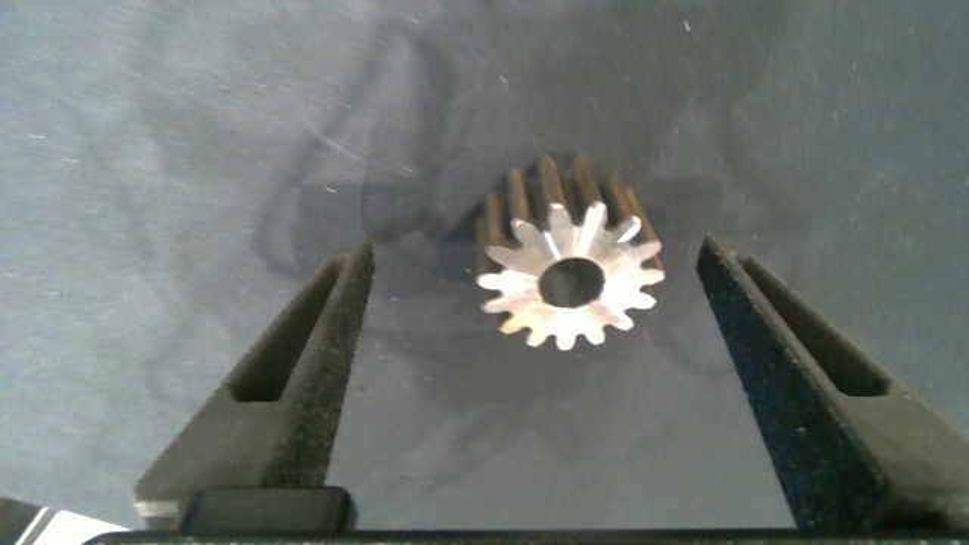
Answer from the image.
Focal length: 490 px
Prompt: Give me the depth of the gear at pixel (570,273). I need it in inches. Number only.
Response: 5

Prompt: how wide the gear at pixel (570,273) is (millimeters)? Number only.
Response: 40

